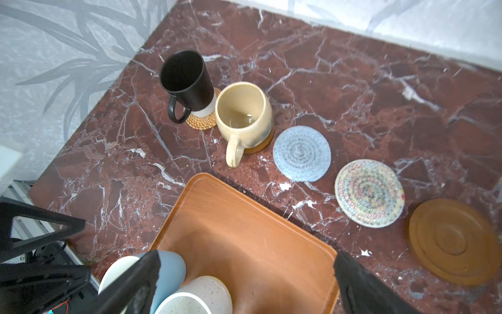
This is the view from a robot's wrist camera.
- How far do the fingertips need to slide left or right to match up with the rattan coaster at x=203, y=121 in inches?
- It's 3.5 inches to the left.
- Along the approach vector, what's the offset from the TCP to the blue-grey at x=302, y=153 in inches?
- The blue-grey at x=302, y=153 is 9.7 inches ahead.
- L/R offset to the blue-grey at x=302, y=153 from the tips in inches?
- 4.5 inches to the right, more or less.
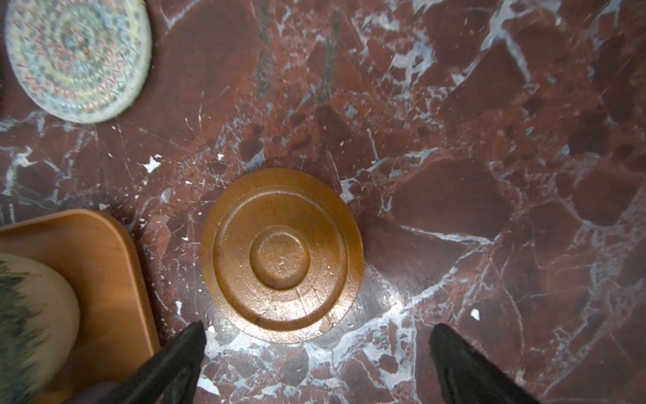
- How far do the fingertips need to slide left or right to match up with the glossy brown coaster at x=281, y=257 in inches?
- It's 0.8 inches to the left.
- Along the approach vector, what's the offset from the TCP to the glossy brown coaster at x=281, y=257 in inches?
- The glossy brown coaster at x=281, y=257 is 2.5 inches ahead.
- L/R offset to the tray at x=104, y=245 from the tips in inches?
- 6.0 inches to the left, more or less.
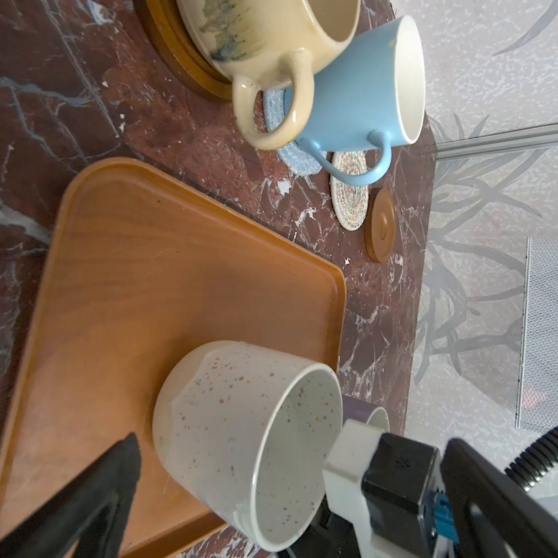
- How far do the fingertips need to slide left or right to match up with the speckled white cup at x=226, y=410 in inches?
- It's 1.2 inches to the left.
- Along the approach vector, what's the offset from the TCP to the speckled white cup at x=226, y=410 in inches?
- The speckled white cup at x=226, y=410 is 2.1 inches ahead.
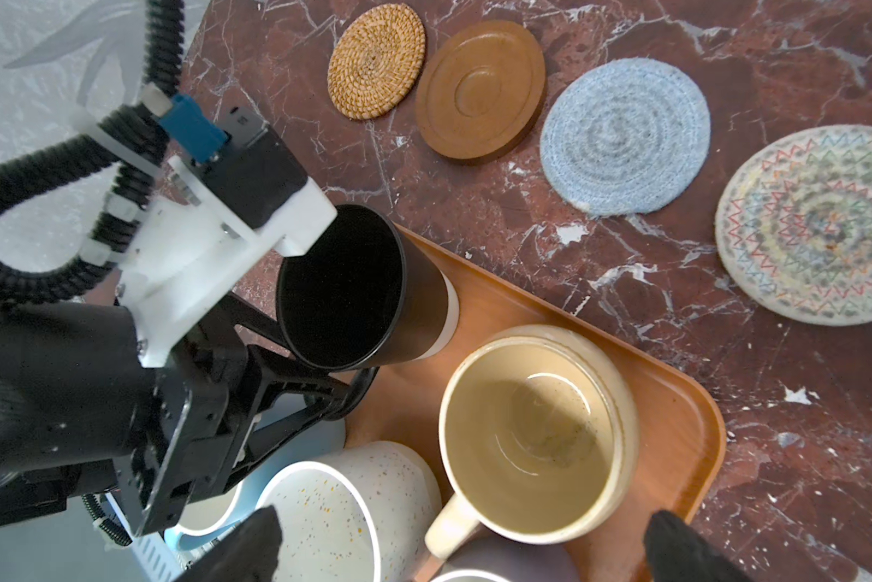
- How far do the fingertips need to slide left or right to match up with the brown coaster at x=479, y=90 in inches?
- It's 0.9 inches to the right.
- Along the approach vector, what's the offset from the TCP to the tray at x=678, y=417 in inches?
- The tray at x=678, y=417 is 4.3 inches ahead.
